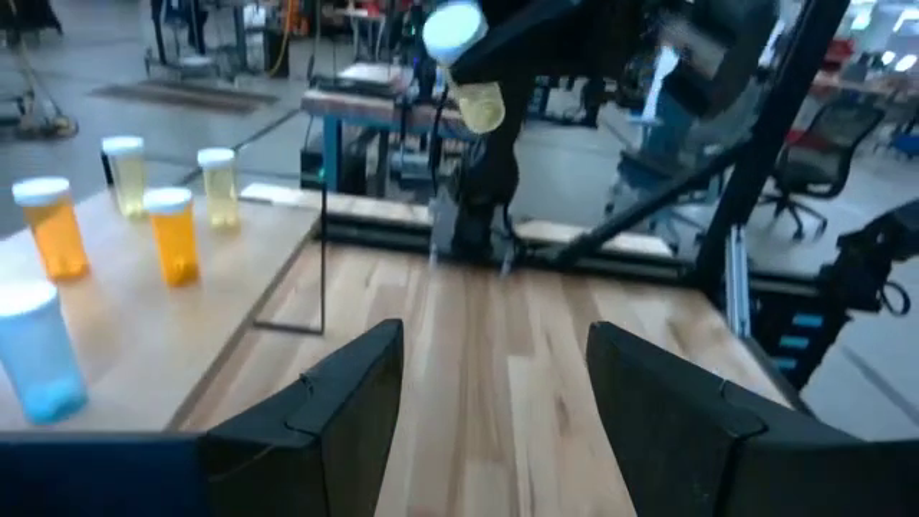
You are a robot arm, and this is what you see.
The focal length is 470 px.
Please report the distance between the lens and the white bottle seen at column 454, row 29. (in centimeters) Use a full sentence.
Looking through the camera, the white bottle seen at column 454, row 29 is about 21.7 centimeters away.
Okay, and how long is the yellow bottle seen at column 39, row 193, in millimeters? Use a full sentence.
Tip to tip, the yellow bottle seen at column 39, row 193 measures about 65 millimeters.
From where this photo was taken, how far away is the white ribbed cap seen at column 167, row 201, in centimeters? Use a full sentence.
The distance between the lens and the white ribbed cap seen at column 167, row 201 is 28.3 centimeters.
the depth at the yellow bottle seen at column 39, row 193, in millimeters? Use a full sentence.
Relative to the camera, the yellow bottle seen at column 39, row 193 sits at a depth of 274 millimeters.
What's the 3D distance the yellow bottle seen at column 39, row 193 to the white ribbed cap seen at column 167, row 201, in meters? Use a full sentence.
The distance separating the yellow bottle seen at column 39, row 193 and the white ribbed cap seen at column 167, row 201 is roughly 0.071 meters.
